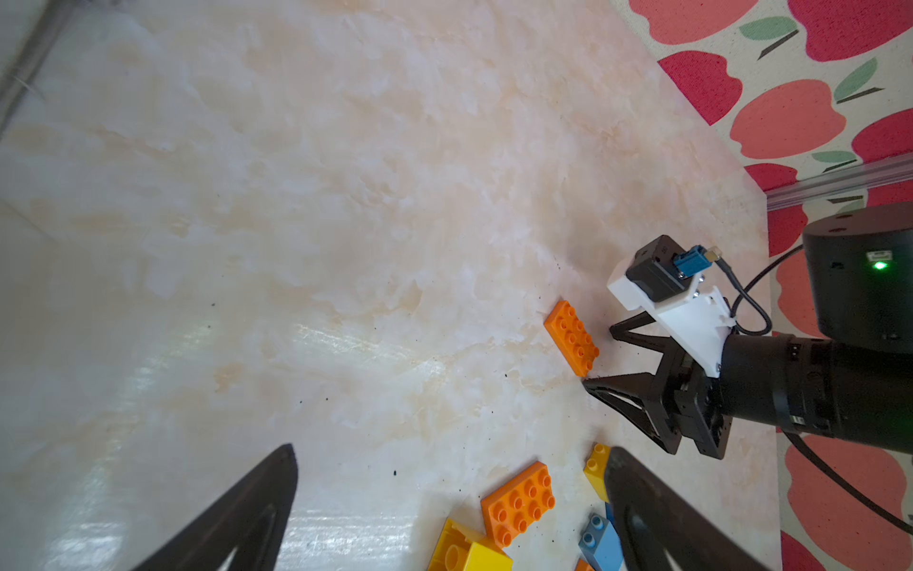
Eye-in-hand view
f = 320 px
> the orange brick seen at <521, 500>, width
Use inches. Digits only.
1.4
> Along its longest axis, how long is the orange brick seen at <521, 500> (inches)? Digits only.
2.4
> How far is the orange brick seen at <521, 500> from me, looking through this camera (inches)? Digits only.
9.5
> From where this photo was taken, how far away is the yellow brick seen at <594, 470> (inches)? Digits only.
11.6
